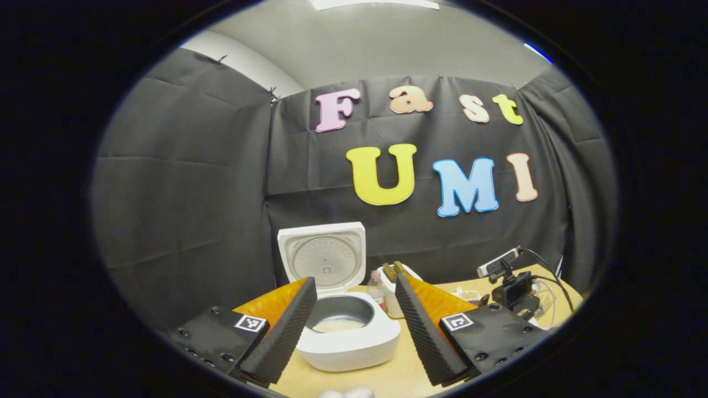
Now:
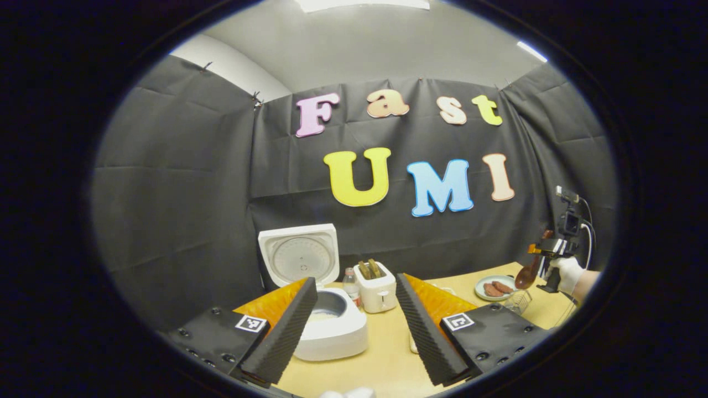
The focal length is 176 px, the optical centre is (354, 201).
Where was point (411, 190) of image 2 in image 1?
[437, 189]
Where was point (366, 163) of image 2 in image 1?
[391, 160]
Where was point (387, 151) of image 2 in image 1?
[413, 148]
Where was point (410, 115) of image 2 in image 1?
[433, 112]
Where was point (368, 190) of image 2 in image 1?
[392, 188]
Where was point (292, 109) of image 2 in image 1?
[311, 104]
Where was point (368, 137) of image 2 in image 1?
[392, 133]
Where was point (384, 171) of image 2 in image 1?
[410, 168]
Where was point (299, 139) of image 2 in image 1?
[319, 134]
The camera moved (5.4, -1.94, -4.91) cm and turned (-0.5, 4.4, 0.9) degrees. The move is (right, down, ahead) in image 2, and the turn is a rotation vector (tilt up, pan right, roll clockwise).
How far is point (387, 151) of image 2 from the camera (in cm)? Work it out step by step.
In image 1: (413, 148)
Lens distortion: too large to triangulate
Estimated depth ≈ 89.9 cm
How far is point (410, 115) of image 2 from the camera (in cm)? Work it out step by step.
In image 1: (433, 112)
Lens distortion: too large to triangulate
Estimated depth ≈ 87.7 cm
